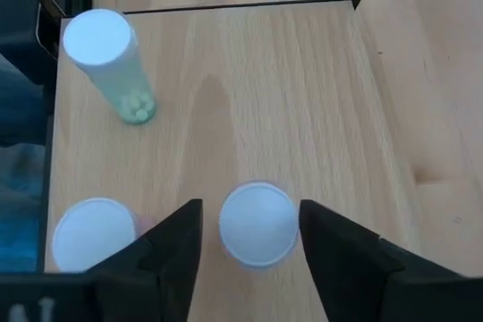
If a laser dot intended for the green bottle at (111, 61) fell on the white-capped bottle at (258, 223), would the dot be off to the left or right of where it should be?
right
If things can only be pushed rightward in the camera's view, which of the green bottle at (111, 61) or the white-capped bottle at (258, 223) should be pushed to widen the gap between them?
the white-capped bottle
If you convert top-origin pixel y to y-up coordinates using y' = height - y, which has the smaller y', the green bottle at (111, 61) or the white-capped bottle at (258, 223)?
the white-capped bottle
